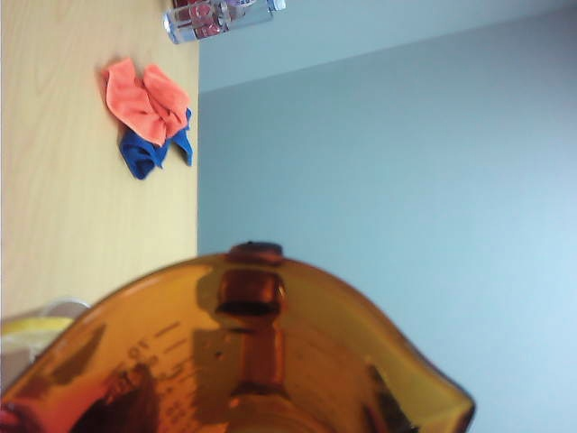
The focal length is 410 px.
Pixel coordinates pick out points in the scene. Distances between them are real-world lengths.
pixel <218, 187> / pixel <329, 78> distance ... 0.9 m
pixel <278, 88> to pixel <525, 329> straight line ... 1.8 m
range pixel <398, 51> to pixel <460, 152> ... 0.7 m
pixel <525, 329> distance from viewpoint ... 1.6 m
pixel <470, 313> z-depth ... 1.6 m
closer to viewer pixel <329, 78> vs pixel <460, 152> ... pixel <460, 152>
depth at pixel <278, 88> ... 2.4 m
pixel <218, 187> range from camera ... 2.2 m
